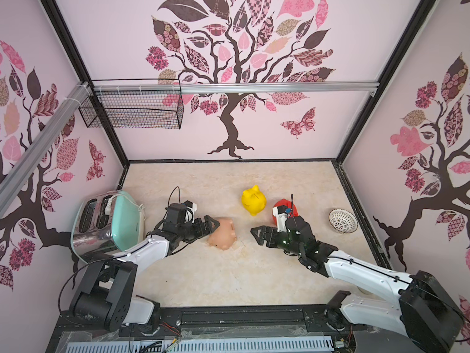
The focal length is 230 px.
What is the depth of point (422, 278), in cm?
44.9
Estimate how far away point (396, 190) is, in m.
0.812
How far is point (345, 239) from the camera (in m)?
0.945
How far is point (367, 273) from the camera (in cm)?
51.4
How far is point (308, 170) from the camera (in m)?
1.205
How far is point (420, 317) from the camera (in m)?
0.409
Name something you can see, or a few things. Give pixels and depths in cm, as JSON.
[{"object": "black wire basket", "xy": [124, 110], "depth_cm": 123.3}, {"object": "black base rail", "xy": [300, 323], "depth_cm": 75.5}, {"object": "white sink strainer", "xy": [344, 221], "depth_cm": 97.7}]
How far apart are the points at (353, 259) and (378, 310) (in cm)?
12.9
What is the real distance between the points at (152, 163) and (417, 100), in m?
1.172
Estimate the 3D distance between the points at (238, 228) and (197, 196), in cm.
25.7
